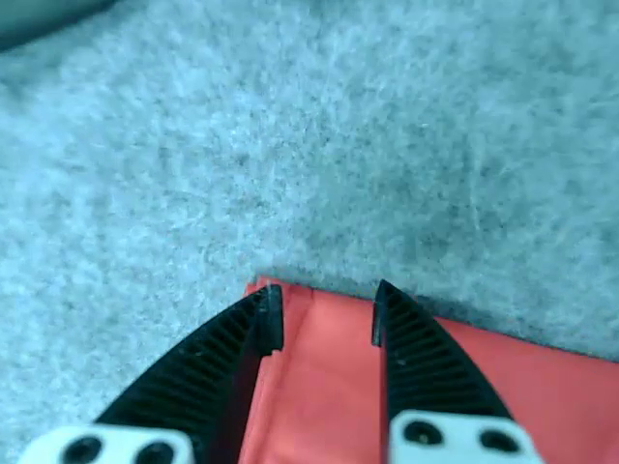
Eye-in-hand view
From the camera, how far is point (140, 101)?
0.126 m
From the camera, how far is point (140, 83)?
0.124 m
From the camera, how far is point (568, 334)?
0.161 m
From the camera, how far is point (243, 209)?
0.141 m
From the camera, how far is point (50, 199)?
0.139 m
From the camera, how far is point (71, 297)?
0.156 m
